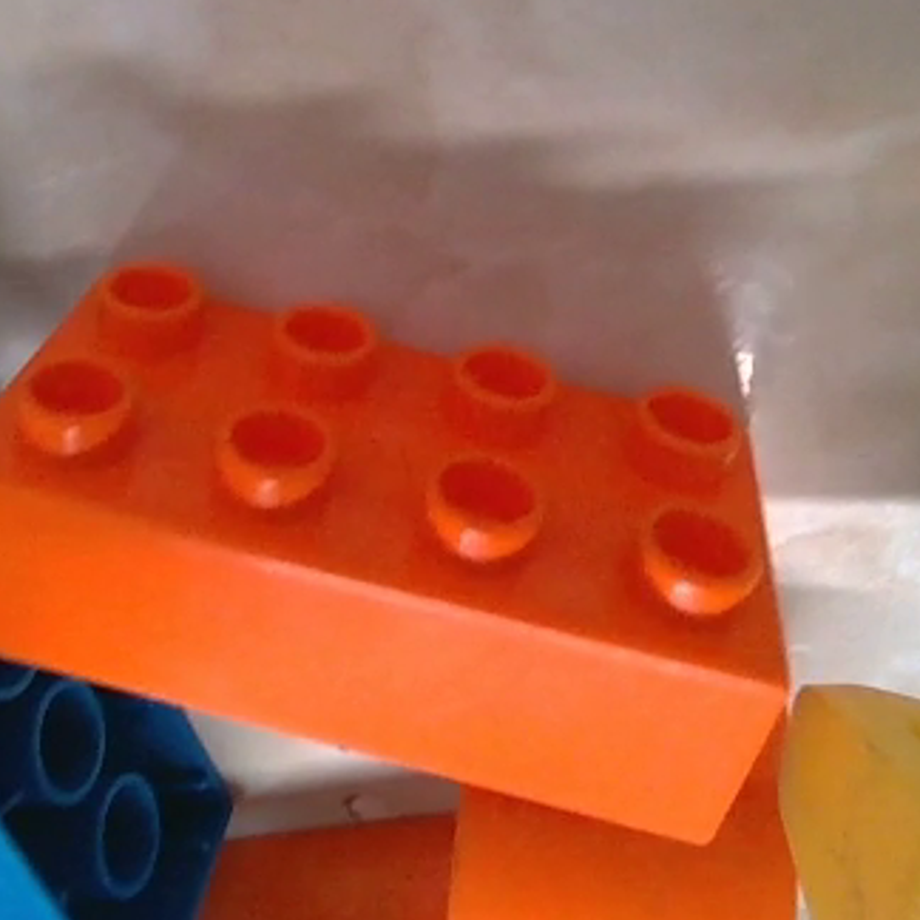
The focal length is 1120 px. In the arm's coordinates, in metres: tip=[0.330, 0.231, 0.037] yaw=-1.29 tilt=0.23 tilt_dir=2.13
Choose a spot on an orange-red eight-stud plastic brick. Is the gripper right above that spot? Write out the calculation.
Orange-red eight-stud plastic brick: at (370, 563)
Spot straight below the gripper: (377, 740)
Offset right in the image ~ 0.000 m
Offset up in the image ~ 0.022 m
Image right, in the arm's axes = (cos(yaw), sin(yaw)) = (cos(-1.29), sin(-1.29)) = (0.277, -0.961)
Image up, in the arm's axes = (-sin(yaw), cos(yaw)) = (0.961, 0.277)
Move = offset right * image right + offset up * image up = 0.000 * (0.277, -0.961) + 0.022 * (0.961, 0.277) = (0.021, 0.006) m
Goal = tip + move = (0.330, 0.231) + (0.021, 0.006) = (0.351, 0.237) m
Distance to move = sqrt(0.021**2 + 0.006**2) = 0.022 m
Lined up (within 0.02 m)? 0.022 >= 0.02, so no
